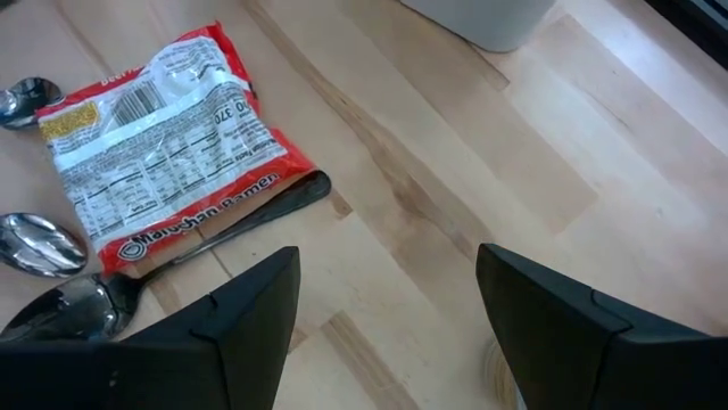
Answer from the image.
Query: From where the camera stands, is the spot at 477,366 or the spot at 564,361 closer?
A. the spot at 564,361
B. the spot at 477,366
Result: A. the spot at 564,361
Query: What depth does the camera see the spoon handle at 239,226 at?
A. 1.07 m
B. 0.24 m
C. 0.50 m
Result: B. 0.24 m
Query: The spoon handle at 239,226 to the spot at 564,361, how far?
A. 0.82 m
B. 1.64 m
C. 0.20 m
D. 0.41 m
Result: C. 0.20 m
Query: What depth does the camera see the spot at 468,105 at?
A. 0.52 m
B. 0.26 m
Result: B. 0.26 m
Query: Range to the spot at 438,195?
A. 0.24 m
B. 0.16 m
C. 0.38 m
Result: A. 0.24 m
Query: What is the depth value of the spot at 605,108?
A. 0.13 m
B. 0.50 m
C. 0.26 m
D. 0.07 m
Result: C. 0.26 m
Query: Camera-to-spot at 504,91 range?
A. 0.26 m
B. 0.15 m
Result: A. 0.26 m
